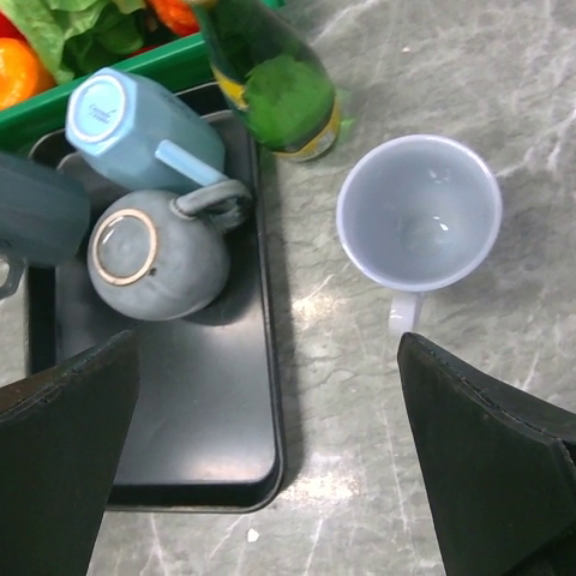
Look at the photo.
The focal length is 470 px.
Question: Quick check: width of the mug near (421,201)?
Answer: Close to 8.5 cm.

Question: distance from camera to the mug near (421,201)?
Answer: Roughly 30.3 cm from the viewpoint.

